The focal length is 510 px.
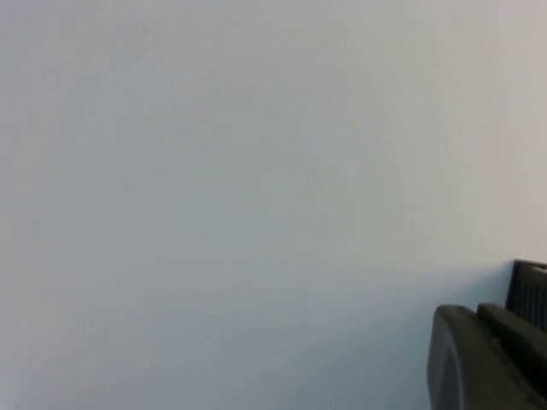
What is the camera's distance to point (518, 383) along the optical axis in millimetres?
79

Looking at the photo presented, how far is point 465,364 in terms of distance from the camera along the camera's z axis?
85 millimetres

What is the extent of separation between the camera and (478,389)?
7.7cm

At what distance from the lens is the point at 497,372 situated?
8.1 cm

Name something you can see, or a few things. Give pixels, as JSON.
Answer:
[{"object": "stand", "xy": [532, 289]}]
